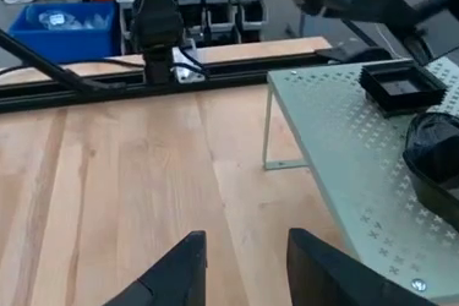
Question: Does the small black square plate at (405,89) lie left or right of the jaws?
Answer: Right for the small black square plate at (405,89).

